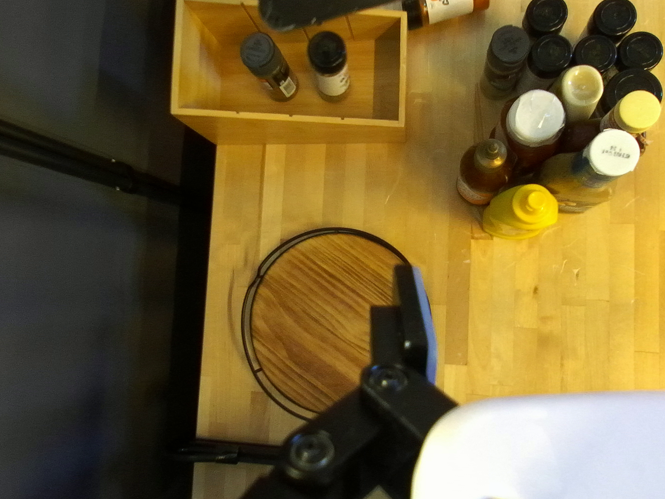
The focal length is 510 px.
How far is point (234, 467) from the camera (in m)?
0.673
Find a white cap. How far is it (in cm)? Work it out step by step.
Location: (537, 113)
Edges: (516, 137), (556, 97)
Span in pixels = sqrt((556 - 516)**2 + (137 - 97)**2) = 57 px
Actual span ~ 5.6 cm
Distance from the camera = focal length * actual span / span in pixels = 510 * 5.6 / 57 = 50.1 cm
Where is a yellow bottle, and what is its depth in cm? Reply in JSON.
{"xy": [521, 210], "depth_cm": 51.7}
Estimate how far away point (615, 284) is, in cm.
62.6
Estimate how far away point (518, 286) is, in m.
0.643
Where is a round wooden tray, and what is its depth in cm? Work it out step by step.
Location: (324, 278)
Edges: (276, 402), (348, 228)
Span in pixels = sqrt((348 - 276)**2 + (402 - 228)**2) = 188 px
Actual span ~ 24.1 cm
Distance from the camera = focal length * actual span / span in pixels = 510 * 24.1 / 188 = 65.4 cm
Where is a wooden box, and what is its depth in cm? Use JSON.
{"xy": [211, 12], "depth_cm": 62.6}
